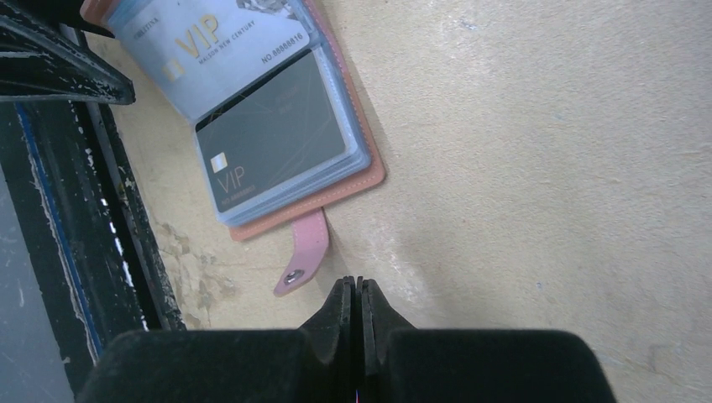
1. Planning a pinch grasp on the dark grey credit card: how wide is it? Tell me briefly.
The dark grey credit card is approximately 5.2 cm in width.
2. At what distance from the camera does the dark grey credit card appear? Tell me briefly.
Measured from the camera, the dark grey credit card is 18.1 cm away.
